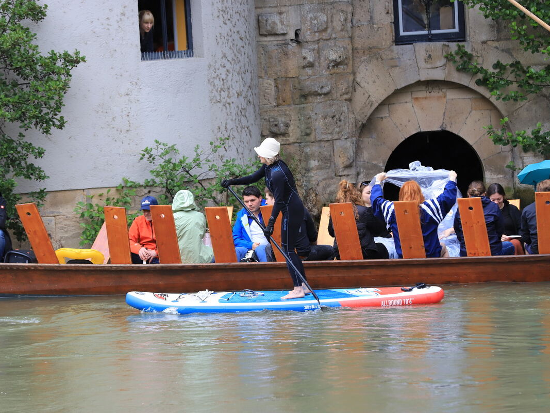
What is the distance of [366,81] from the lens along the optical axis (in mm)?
25955

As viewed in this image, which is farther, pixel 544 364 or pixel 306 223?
pixel 306 223

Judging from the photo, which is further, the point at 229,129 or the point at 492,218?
the point at 229,129

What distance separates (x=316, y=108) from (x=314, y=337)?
13.3 meters

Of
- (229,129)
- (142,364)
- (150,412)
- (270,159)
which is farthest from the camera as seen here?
(229,129)

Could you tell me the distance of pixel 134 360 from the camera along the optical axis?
38.5ft

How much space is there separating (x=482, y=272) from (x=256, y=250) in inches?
103

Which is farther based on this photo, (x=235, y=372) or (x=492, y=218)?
(x=492, y=218)

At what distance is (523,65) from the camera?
25.6 meters

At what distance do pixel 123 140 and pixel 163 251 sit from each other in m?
4.33

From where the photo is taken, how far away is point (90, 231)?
2156 cm

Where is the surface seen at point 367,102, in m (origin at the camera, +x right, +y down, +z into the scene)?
(1.36, -1.52, 25.99)

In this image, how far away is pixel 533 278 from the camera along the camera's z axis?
695 inches

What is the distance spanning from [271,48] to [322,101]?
42.0 inches

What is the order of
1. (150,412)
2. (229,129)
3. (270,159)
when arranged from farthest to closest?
(229,129)
(270,159)
(150,412)

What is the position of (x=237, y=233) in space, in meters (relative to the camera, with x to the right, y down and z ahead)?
(-0.42, 0.30, 19.95)

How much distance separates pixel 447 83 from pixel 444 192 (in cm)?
931

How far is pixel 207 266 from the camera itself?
17952 mm

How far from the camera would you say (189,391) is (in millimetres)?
9859

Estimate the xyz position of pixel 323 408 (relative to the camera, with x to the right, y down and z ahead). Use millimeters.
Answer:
(242, 1008, 8852)

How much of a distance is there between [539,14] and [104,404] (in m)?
15.2

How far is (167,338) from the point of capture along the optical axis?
43.6 feet

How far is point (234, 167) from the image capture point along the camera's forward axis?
2297 centimetres
